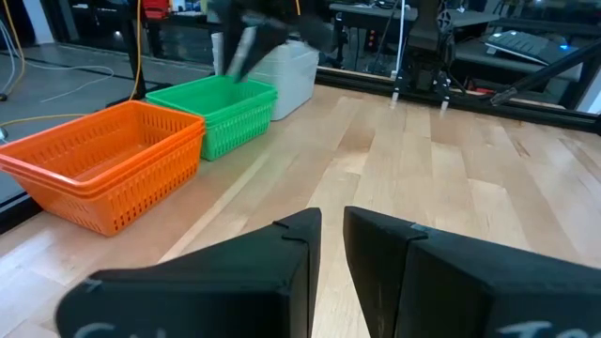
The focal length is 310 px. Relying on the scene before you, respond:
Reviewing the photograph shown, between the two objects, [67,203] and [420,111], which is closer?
[67,203]

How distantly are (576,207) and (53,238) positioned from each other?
1.981ft

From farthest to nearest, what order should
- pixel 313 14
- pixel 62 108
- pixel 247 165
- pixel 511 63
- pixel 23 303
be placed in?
pixel 62 108
pixel 511 63
pixel 247 165
pixel 313 14
pixel 23 303

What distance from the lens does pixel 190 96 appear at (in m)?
0.49

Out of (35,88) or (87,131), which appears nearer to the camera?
(87,131)

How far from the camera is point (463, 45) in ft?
3.17

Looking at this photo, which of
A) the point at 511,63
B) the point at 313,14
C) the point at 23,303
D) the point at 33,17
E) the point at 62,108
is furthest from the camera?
the point at 33,17

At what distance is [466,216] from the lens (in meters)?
0.36

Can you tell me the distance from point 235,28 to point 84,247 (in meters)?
0.27

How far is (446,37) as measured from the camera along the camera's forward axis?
60.7 cm

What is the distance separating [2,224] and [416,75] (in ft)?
2.38

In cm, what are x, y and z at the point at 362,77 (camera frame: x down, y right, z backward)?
(-23.9, 14.9, -76.9)

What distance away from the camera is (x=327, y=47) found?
326mm

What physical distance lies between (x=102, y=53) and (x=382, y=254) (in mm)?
4418

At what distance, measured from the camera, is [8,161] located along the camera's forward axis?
268 millimetres

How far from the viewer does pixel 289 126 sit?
20.88 inches

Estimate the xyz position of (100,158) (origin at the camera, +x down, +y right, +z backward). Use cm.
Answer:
(-1.7, -25.0, -37.2)

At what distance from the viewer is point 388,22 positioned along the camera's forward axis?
1.04 metres

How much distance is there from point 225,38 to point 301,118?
0.24 metres

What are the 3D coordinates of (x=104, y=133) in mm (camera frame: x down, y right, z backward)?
(-47, -246, -373)

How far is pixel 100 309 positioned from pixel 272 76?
1.615 ft

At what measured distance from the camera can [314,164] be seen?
431 millimetres

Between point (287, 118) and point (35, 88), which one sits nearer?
point (287, 118)
